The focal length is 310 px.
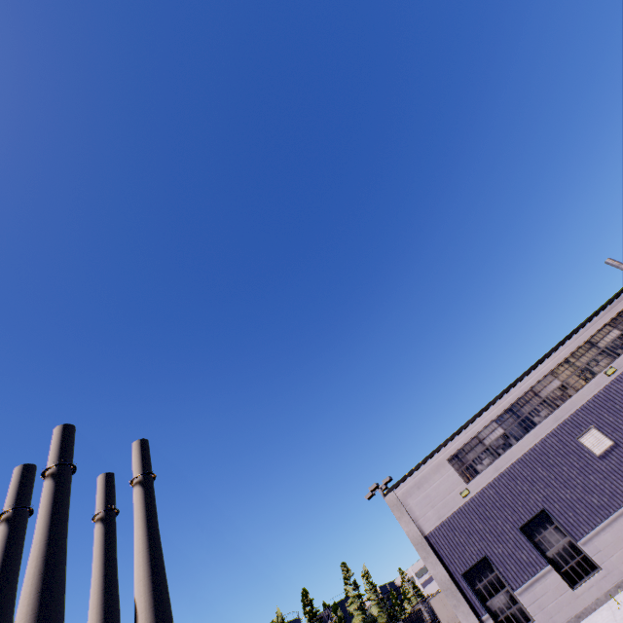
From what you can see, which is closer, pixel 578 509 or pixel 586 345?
pixel 578 509

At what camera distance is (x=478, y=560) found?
14773mm

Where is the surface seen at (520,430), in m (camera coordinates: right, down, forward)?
(10.99, 6.27, 16.39)

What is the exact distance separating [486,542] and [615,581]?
4526mm

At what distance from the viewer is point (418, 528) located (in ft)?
54.5

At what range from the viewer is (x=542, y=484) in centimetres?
1486

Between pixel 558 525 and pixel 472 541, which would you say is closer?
pixel 558 525

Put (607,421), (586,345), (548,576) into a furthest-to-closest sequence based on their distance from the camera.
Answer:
(586,345) → (607,421) → (548,576)

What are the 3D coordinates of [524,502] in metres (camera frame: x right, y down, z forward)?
(10.17, 9.15, 14.90)

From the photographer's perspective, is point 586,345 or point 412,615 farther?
point 412,615

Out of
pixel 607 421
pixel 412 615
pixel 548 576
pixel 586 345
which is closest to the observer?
pixel 548 576

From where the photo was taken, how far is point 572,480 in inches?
566

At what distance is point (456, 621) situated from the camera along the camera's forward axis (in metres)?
30.6

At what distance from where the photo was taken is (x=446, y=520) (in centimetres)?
1616

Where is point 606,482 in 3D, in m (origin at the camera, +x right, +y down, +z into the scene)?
(13.07, 7.56, 13.78)

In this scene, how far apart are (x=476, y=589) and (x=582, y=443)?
8.45 m

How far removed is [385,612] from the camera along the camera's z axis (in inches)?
2739

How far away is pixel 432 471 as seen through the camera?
17516 millimetres

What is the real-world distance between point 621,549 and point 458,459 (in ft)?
21.6

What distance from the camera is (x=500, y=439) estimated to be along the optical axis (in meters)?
16.7

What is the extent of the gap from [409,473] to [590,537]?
25.6ft

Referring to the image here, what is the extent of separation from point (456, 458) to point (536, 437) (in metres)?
4.13

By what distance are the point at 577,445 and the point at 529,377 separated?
367cm
